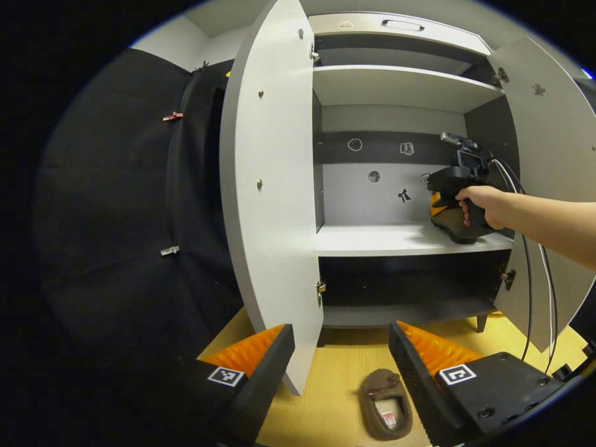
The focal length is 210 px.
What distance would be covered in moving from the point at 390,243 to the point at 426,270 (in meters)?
0.320

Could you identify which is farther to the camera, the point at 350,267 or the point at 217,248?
the point at 217,248

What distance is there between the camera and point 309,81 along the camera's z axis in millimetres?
319

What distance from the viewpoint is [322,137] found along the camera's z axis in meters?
0.596

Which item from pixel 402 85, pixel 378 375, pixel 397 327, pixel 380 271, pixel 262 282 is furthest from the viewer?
pixel 380 271

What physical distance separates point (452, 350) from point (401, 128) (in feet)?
2.226

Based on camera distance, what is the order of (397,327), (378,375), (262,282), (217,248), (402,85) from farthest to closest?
1. (217,248)
2. (402,85)
3. (378,375)
4. (262,282)
5. (397,327)

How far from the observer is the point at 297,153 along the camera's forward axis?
0.958 feet

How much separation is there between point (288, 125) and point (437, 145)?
55.3 centimetres

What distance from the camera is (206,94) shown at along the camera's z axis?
2.789ft

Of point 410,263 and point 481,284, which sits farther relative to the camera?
point 410,263

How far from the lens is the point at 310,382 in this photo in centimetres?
35.1

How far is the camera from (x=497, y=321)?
351mm

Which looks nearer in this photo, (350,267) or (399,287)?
(399,287)

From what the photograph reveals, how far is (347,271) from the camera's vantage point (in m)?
0.659

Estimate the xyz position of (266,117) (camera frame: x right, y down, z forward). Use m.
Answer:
(-0.036, -0.118, 0.183)

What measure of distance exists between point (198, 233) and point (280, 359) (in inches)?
37.06

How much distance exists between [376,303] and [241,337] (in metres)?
0.440

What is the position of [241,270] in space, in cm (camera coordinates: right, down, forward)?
(-4.8, 4.4, 16.8)

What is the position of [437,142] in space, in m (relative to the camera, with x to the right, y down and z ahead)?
(0.436, -0.309, 0.518)

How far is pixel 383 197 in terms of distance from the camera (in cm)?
61.0

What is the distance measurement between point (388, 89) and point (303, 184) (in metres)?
0.417

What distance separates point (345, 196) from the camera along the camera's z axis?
0.638 m
